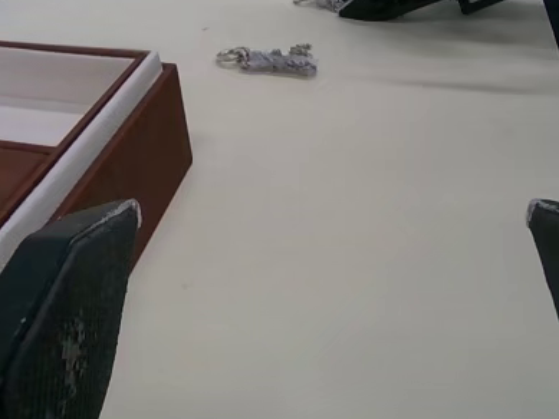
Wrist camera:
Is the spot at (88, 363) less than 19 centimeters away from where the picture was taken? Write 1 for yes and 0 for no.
1

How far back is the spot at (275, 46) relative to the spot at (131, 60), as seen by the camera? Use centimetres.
12.1 centimeters.

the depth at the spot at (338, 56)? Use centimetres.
32.3 centimeters.

